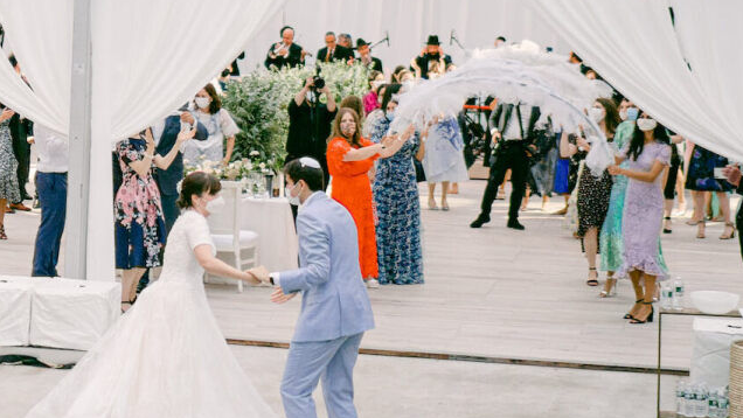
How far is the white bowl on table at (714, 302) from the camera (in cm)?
853.9
